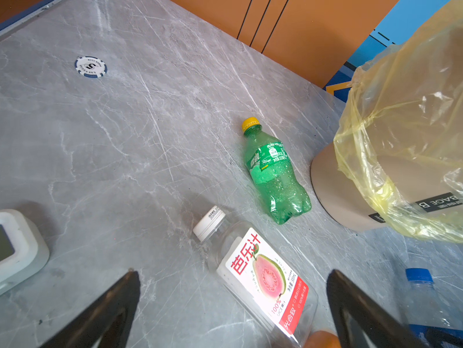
**From the camera's view, compared with the squarish white-capped bottle seen at (270, 289), is the blue-capped bottle seen at (427, 312) right or left?**
right

**The squarish white-capped bottle seen at (270, 289) is fixed in place. Closer to the camera or farther from it: which way does the blue-capped bottle seen at (427, 312) have to go to reach it?**
closer

